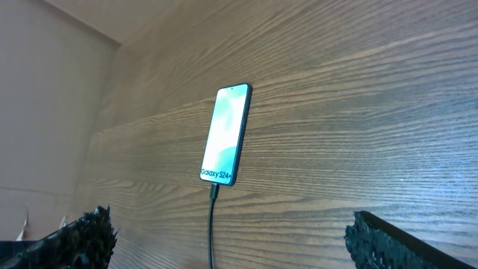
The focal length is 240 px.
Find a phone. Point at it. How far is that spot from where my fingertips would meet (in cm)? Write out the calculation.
Where the fingertips would meet: at (236, 222), depth ~ 9.5 cm
Phone: at (218, 172), depth ~ 36.5 cm
Forward = object depth - fingertip depth = 36.5 - 9.5 = 27.0 cm
Right of the fingertips ~ -2.7 cm
Down from the fingertips ~ 2.5 cm
Straight-line distance = sqrt(forward**2 + right**2 + down**2) = sqrt(27.0**2 + (-2.7)**2 + 2.5**2) = 27.2 cm
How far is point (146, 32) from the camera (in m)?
0.81
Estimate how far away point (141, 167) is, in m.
0.56
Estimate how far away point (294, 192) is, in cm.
28.0
